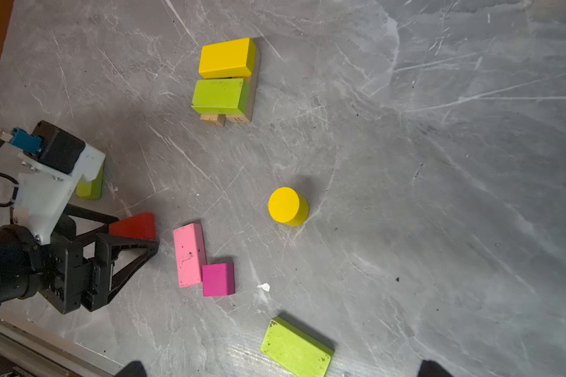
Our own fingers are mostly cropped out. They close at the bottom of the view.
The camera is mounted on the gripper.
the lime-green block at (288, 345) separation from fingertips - 0.157 meters
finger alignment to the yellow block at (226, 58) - 0.054 meters to the left; 0.098 meters up
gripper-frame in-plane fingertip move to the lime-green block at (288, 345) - 0.008 meters to the right; 0.114 meters down
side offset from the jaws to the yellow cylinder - 0.009 meters to the right
